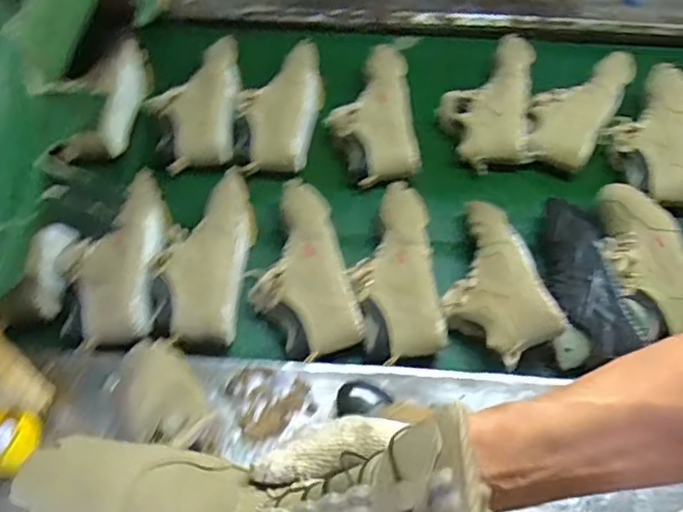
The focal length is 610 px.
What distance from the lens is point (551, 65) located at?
113.2 centimetres

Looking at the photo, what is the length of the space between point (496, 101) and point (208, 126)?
1.650 ft

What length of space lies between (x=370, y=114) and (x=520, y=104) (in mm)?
272

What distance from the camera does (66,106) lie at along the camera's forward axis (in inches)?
27.84

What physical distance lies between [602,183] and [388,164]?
361 mm

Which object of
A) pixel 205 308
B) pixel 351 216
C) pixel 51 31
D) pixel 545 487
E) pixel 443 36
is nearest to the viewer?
pixel 545 487

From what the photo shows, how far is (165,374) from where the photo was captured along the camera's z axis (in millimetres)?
763

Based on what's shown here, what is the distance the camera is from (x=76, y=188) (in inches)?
29.10

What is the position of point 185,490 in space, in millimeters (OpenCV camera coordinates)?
(-85, 127, 322)

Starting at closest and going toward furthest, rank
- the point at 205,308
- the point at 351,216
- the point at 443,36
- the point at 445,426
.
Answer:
the point at 445,426
the point at 205,308
the point at 351,216
the point at 443,36

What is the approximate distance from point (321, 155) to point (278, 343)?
35.2 centimetres

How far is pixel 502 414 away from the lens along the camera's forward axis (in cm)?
39.6

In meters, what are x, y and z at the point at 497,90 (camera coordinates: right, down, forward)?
(0.273, -0.290, 1.099)

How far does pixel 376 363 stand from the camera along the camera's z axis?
862 millimetres

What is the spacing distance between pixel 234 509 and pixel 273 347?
0.59 meters

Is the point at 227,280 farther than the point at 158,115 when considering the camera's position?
No

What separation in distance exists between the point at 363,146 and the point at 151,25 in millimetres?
496

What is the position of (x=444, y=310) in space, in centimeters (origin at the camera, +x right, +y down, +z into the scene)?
(14.9, 8.0, 89.3)

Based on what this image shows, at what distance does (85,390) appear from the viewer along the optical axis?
0.80m

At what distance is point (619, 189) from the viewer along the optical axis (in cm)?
99.8

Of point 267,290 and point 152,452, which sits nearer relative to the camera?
point 152,452

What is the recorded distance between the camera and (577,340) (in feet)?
2.91

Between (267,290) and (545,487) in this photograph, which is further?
(267,290)
